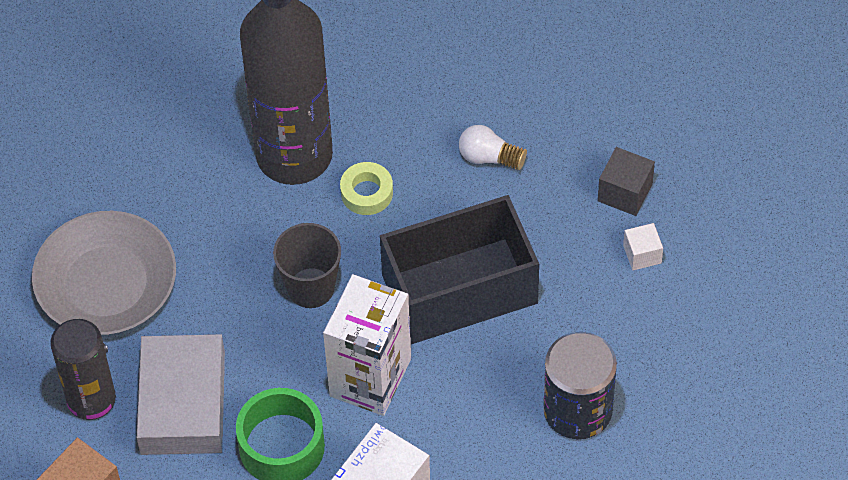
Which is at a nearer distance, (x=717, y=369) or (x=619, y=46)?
(x=717, y=369)

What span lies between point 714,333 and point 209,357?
54.7 centimetres

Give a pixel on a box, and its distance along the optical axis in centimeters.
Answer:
[181,394], 283.6 centimeters

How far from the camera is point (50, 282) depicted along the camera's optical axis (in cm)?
294.4

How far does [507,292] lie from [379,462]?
0.256 metres

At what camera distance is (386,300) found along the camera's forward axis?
277.5cm

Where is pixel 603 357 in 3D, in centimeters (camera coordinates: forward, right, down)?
(277.2, 18.6, 12.2)

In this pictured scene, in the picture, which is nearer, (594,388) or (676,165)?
(594,388)

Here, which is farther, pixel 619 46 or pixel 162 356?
pixel 619 46

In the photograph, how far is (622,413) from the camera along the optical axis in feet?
9.387

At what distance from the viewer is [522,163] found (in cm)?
300.9

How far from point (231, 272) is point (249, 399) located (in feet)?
0.632

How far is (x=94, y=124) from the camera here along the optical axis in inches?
120.74

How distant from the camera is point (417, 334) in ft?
9.499

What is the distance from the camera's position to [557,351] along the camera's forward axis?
277.6 cm

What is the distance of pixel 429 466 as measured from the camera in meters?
2.782

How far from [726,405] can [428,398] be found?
0.319 metres

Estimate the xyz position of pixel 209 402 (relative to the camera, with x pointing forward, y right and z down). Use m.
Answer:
(2.830, -0.227, 0.172)
